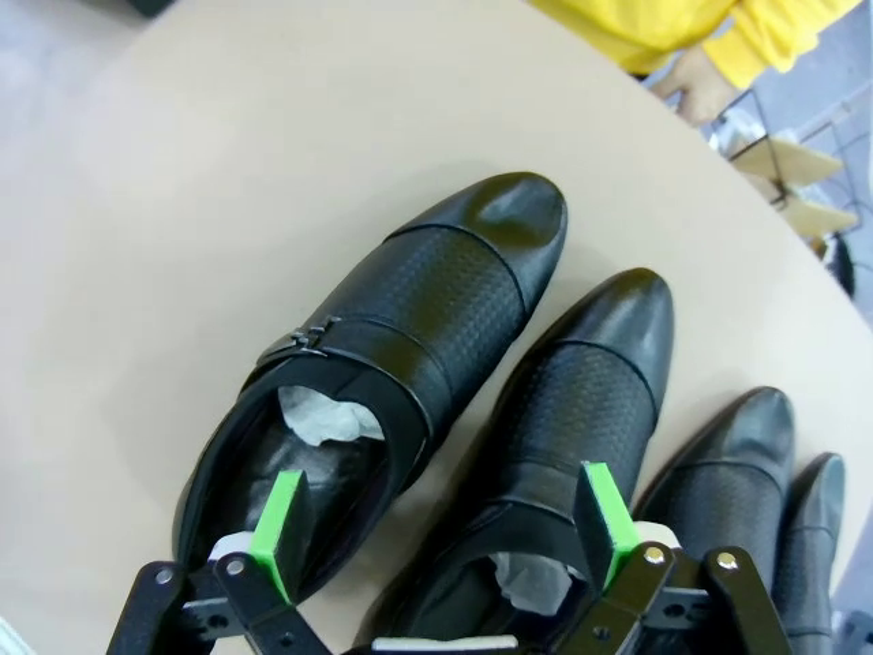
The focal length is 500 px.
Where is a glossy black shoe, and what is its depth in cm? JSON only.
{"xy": [419, 324], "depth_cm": 19.9}
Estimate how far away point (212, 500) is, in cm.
16.1
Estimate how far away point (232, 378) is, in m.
0.252
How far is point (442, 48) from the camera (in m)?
0.299
